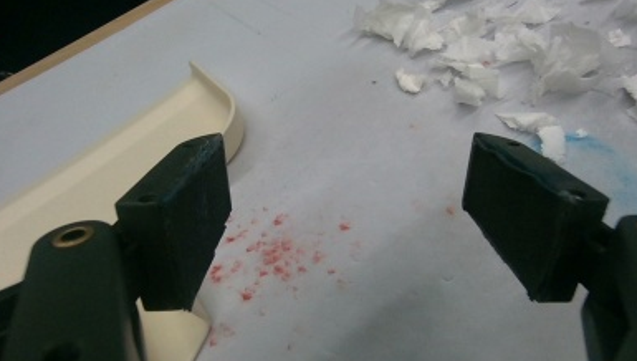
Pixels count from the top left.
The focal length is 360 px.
[request] Give me the range from the camera to the flat cream plastic dustpan at (x=103, y=181). [cm] Number only.
[reply] 22.2
[request] what's the real distance the spot at pixel (x=440, y=209) to the spot at pixel (x=545, y=118)
[cm] Number only.
[reply] 6.8
[request] Does the camera see the spot at pixel (x=204, y=113) at a greater distance than the spot at pixel (x=545, y=118)? Reply YES or NO.
[reply] YES
